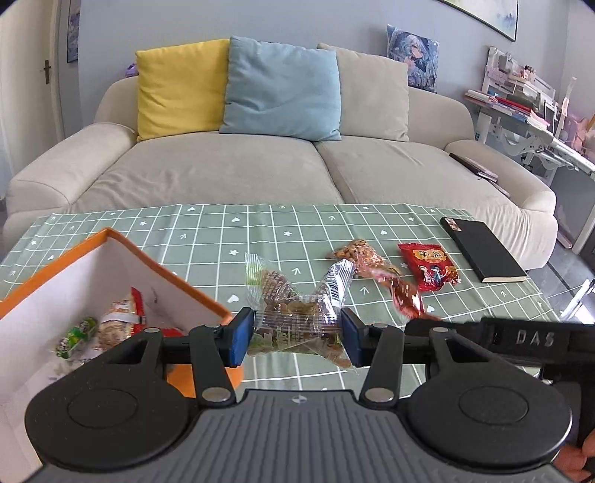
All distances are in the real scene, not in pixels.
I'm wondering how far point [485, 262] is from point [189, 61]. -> 43.9 inches
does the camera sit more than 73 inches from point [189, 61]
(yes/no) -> No.
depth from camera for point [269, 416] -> The depth is 2.1 inches.
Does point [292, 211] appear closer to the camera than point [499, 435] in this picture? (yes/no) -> No.
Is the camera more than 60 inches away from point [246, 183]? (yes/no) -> No.
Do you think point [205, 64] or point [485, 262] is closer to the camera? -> Closer: point [485, 262]
